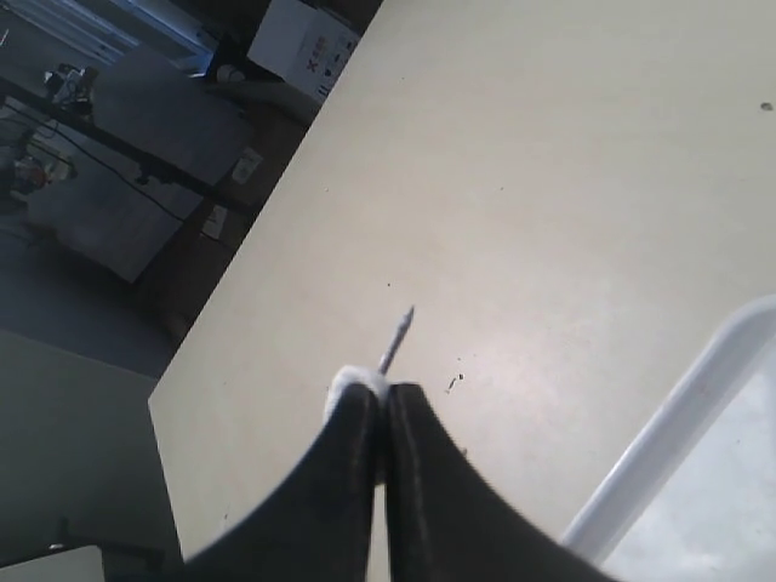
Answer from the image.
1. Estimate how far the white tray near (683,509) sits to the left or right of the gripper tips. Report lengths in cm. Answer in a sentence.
Relative to the jaws, the side-to-side position of the white tray near (683,509) is 12.9 centimetres to the right.
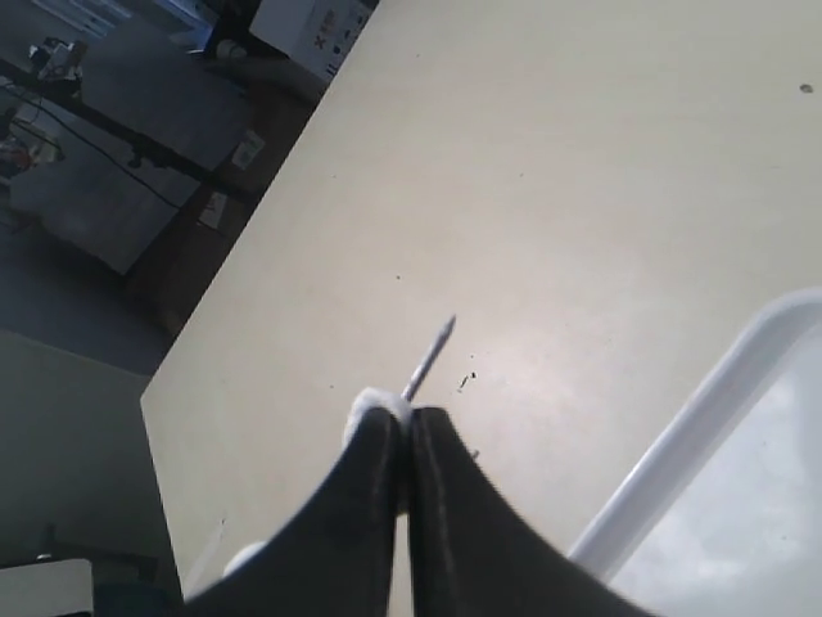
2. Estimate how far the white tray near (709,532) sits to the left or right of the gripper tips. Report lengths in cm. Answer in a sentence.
Relative to the jaws, the side-to-side position of the white tray near (709,532) is 12.2 centimetres to the right.
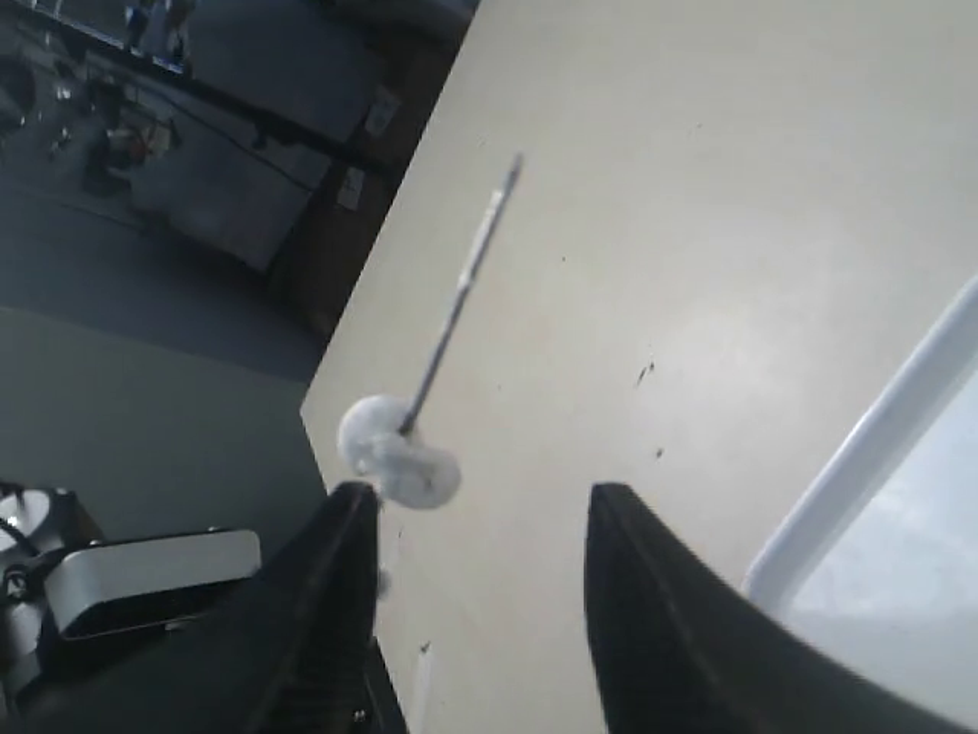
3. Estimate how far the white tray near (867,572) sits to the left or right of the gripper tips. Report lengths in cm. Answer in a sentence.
Relative to the jaws, the side-to-side position of the white tray near (867,572) is 14.7 centimetres to the right.
